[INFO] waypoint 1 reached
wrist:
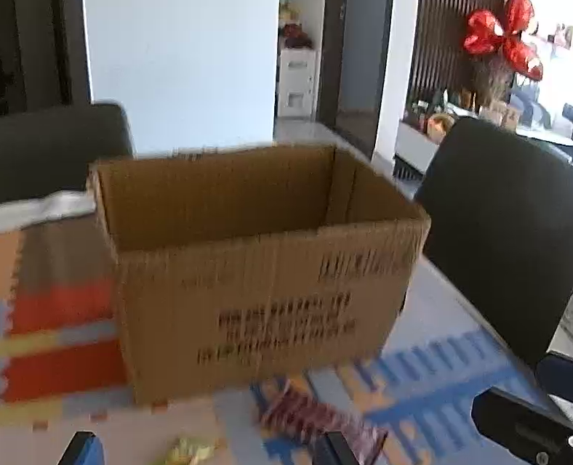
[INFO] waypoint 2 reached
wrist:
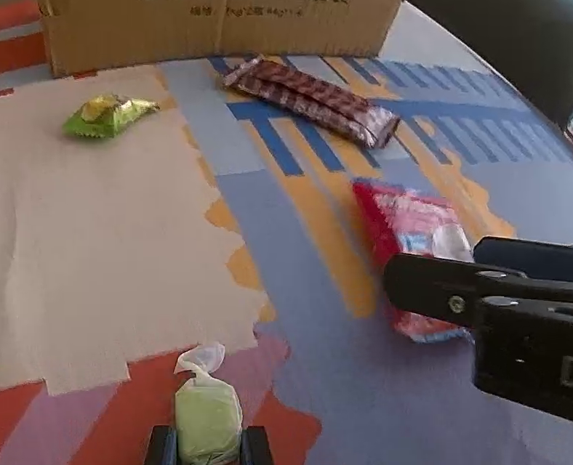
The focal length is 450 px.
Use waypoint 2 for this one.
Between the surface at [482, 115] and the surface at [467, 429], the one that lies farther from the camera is the surface at [482, 115].
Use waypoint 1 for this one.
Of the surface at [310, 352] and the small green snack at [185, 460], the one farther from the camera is the surface at [310, 352].
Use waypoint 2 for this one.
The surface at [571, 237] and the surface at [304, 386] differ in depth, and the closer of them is the surface at [304, 386].
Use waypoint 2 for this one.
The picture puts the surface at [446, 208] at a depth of 7.8 inches.
